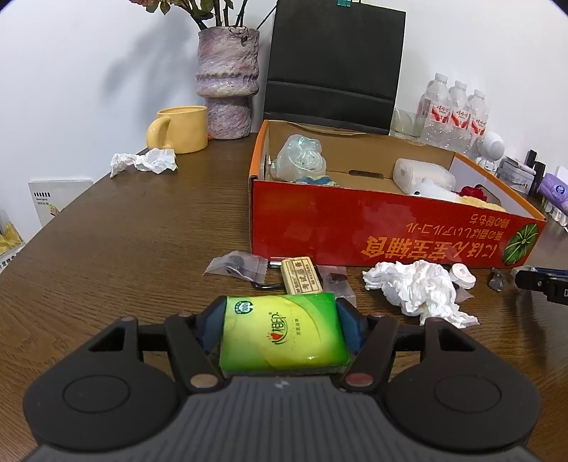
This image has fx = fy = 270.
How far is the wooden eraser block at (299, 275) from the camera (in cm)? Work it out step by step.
Physical size ~ 2.4 cm
Endpoints: (282, 278), (316, 274)
Size in pixels = sqrt((316 - 282)**2 + (278 - 274)**2) = 34 px
Depth = focal length * physical size / size in pixels = 270 * 2.4 / 34 = 19.1 cm
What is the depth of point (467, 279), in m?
0.20
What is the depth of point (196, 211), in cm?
27.0
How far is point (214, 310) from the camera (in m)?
0.12
